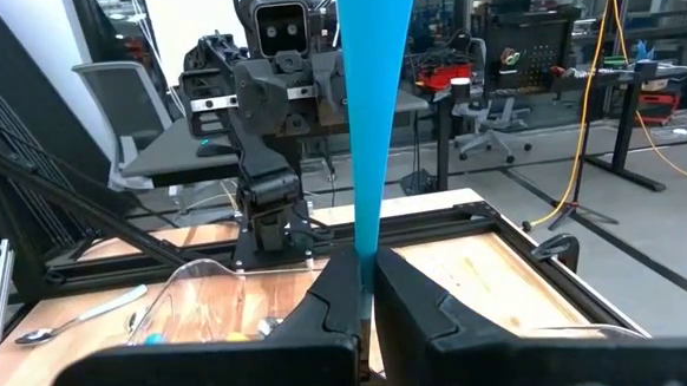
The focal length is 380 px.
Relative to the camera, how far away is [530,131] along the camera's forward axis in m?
3.562

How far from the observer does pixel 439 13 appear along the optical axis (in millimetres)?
3308

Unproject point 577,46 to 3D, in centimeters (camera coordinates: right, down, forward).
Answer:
(137.4, -85.9, 224.0)

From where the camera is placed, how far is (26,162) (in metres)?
0.513

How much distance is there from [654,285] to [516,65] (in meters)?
1.268

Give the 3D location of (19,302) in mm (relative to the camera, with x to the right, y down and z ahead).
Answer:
(-491, 166, 563)

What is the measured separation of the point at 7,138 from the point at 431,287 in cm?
66.1

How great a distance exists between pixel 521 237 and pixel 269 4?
0.488 m

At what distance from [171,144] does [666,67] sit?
9.918 ft

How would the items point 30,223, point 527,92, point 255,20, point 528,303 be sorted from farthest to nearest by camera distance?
point 527,92 > point 30,223 > point 528,303 > point 255,20

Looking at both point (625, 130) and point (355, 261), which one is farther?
point (625, 130)

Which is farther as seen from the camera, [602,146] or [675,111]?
[675,111]

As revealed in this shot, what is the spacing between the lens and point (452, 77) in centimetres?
244.0

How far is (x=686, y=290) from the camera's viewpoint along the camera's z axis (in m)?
1.702

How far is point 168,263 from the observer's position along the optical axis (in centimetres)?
58.9

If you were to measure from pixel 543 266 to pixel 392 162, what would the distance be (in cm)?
290.8

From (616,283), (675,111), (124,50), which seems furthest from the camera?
(675,111)

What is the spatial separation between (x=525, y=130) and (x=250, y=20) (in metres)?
3.638

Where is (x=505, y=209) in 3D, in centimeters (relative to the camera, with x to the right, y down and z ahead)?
(107.7, 11.0, 254.3)

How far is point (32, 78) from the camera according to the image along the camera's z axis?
8.466 feet

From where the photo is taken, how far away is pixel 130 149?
205.8 centimetres

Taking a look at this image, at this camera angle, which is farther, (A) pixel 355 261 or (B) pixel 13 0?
(B) pixel 13 0

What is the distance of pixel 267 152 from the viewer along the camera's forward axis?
57.2cm
